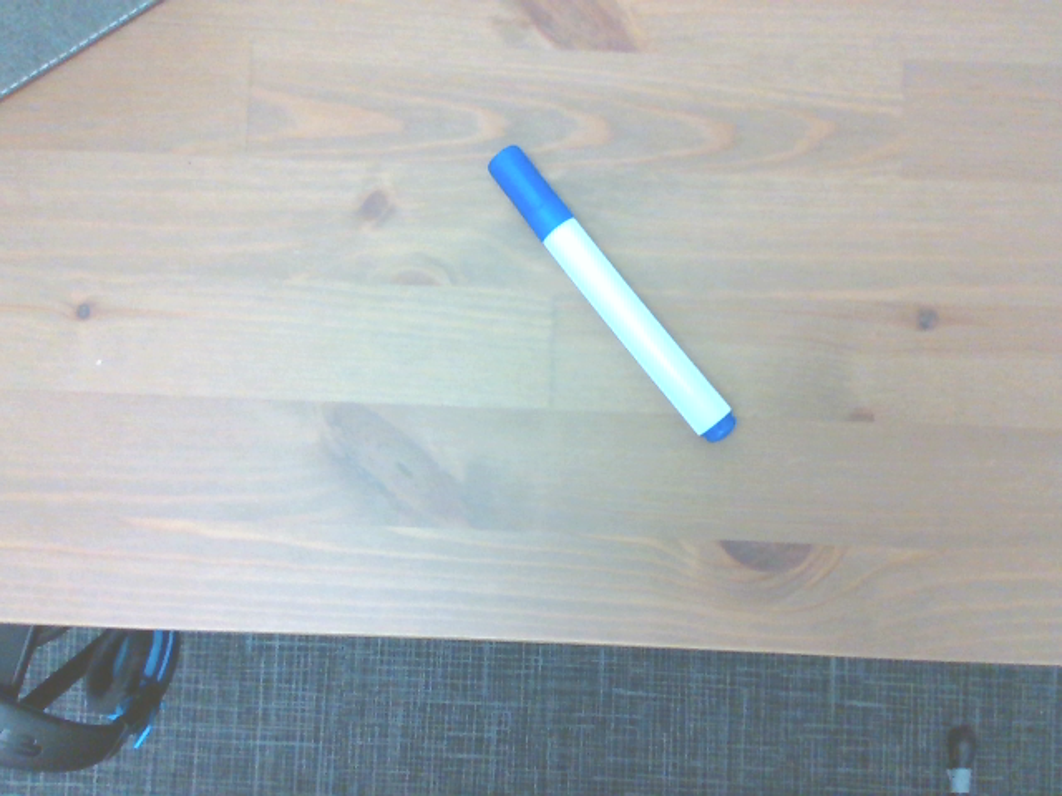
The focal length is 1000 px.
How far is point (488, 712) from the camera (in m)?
1.034
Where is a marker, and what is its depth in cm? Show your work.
Position in the image: (609, 294)
Edges: (497, 155), (726, 437)
Apparent size = sqrt((726 - 497)^2 + (437 - 155)^2) = 363 px
Physical size ≈ 13.4 cm
Distance = focal length * physical size / apparent size = 1000 * 13.4 / 363 = 36.9 cm
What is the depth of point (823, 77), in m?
0.385
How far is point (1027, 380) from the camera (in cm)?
38.0
